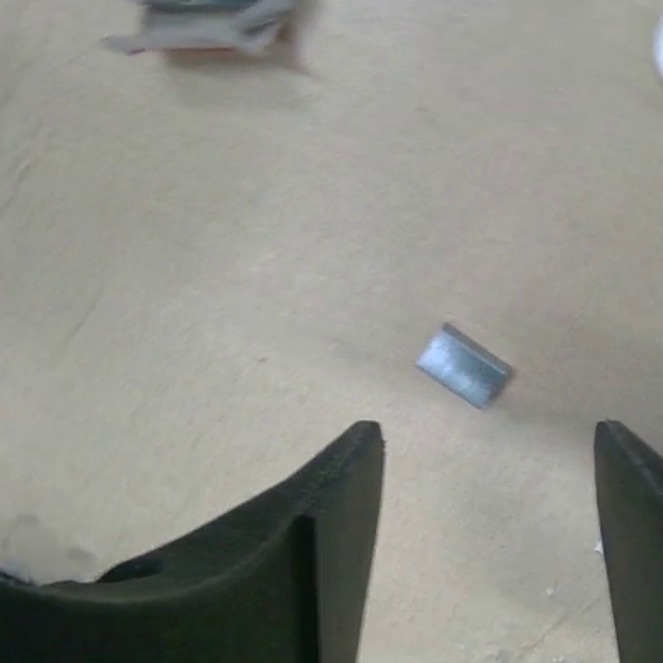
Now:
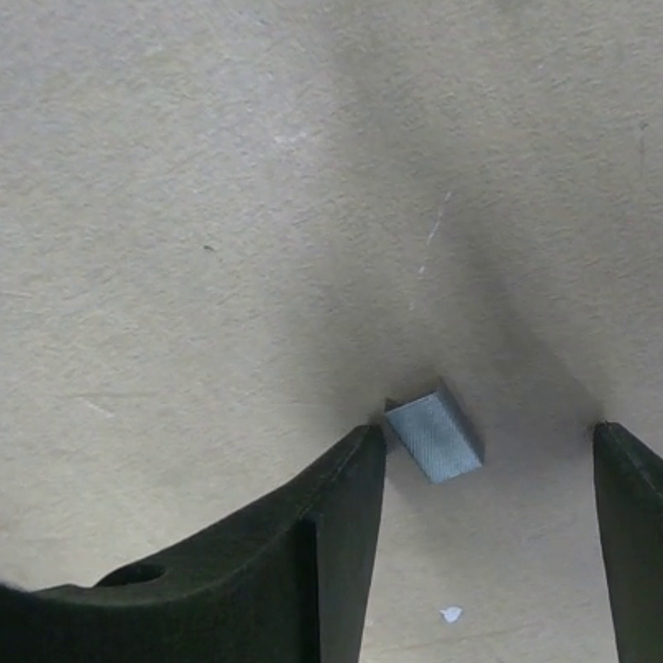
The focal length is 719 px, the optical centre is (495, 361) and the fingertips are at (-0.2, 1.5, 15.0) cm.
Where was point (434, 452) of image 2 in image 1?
[456, 373]
